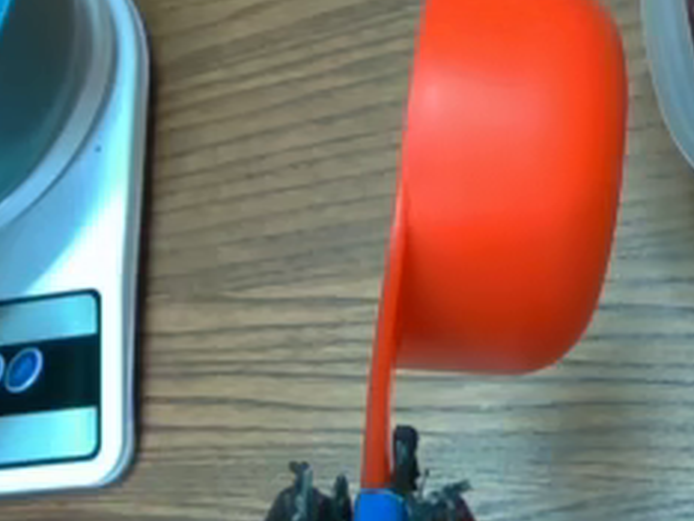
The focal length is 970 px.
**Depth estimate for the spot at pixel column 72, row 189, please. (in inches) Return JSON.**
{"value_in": 13.4}

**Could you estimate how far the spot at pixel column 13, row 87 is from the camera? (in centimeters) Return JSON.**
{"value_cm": 28.6}

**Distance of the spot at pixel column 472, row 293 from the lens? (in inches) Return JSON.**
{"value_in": 4.9}

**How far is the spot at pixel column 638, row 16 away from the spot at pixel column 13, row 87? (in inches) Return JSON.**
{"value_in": 8.2}

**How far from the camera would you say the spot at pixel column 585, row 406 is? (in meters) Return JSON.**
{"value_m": 0.293}

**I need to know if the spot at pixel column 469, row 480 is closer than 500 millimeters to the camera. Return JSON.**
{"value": true}

